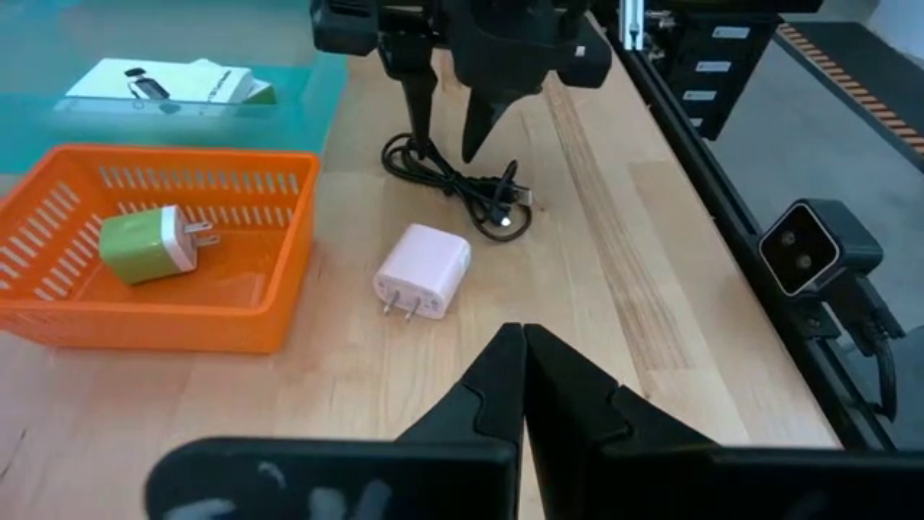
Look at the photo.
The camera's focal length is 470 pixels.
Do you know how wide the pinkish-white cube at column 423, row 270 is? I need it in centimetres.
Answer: I'd estimate 4.2 cm.
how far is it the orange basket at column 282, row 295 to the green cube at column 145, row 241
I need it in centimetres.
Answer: Close to 9.4 cm.
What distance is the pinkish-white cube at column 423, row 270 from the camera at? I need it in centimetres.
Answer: 25.6 cm.
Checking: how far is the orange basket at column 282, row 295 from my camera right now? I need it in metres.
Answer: It's roughly 0.223 m from the lens.
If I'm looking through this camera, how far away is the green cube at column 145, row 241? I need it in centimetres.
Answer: The depth is 25.1 cm.
